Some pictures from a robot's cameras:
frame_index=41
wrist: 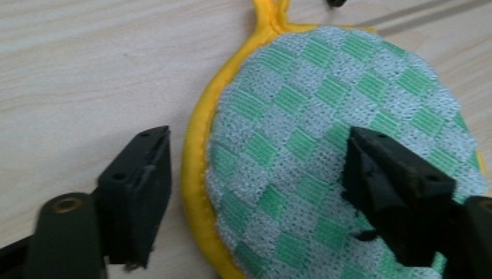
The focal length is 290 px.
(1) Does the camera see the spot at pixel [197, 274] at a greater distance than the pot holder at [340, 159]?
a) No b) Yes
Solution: b
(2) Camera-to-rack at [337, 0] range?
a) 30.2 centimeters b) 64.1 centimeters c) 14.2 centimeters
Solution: c
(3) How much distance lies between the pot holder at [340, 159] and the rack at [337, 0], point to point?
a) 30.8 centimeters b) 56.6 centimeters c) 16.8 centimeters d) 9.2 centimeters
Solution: d
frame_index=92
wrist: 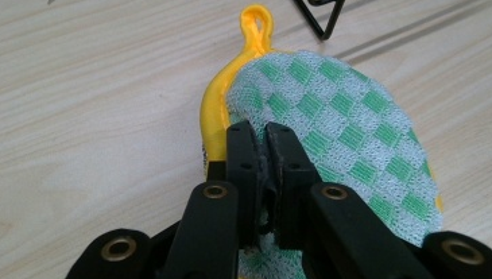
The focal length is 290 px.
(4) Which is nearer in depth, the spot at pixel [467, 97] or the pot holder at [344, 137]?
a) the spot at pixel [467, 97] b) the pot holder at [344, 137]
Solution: b
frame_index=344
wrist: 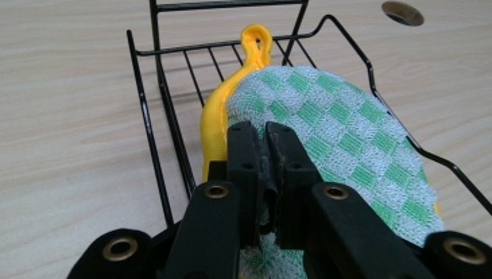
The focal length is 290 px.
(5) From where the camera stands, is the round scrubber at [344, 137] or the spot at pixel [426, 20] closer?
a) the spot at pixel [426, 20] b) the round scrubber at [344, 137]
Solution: b
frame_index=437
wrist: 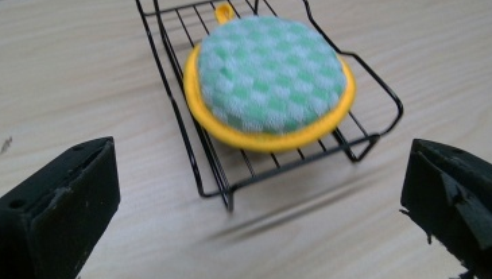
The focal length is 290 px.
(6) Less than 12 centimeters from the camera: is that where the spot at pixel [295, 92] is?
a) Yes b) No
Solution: b
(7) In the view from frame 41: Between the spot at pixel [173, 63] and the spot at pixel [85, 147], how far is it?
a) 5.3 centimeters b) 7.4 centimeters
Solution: a
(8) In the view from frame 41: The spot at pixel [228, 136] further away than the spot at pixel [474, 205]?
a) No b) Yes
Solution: b
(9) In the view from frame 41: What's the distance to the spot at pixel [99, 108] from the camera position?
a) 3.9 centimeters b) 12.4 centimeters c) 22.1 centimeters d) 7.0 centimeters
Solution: b
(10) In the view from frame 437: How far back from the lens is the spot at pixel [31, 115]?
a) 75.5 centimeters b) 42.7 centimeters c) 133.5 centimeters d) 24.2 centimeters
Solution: d
